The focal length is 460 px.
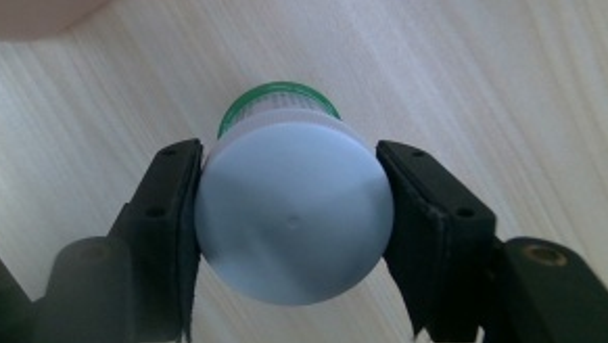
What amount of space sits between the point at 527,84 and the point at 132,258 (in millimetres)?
181

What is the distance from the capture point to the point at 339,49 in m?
0.186

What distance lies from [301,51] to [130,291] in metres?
0.144

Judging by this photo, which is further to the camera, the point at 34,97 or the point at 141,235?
the point at 34,97

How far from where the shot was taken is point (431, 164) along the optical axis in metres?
0.092

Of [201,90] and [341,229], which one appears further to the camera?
[201,90]

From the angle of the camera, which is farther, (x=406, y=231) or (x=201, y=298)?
(x=201, y=298)

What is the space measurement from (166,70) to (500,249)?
0.488 feet

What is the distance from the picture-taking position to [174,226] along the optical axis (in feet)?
0.231

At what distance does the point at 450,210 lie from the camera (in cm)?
7.5

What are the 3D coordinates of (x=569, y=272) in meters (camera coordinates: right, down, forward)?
(0.036, 0.014, 0.068)

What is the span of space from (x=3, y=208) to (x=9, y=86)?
5.5 centimetres

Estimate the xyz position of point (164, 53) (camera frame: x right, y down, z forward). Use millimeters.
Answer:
(-58, -49, 180)

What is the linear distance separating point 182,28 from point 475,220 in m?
0.145

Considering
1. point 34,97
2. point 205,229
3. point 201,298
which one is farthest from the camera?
point 201,298

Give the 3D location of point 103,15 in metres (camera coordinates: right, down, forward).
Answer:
(-0.082, -0.064, 0.174)

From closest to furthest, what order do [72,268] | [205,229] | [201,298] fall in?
[72,268] → [205,229] → [201,298]

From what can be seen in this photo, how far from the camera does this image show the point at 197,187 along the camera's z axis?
0.090m

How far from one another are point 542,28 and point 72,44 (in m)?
0.192

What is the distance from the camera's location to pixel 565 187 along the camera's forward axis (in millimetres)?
210

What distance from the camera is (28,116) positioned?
0.181 metres

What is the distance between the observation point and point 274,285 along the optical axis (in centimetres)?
8.5

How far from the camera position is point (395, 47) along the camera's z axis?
0.618ft
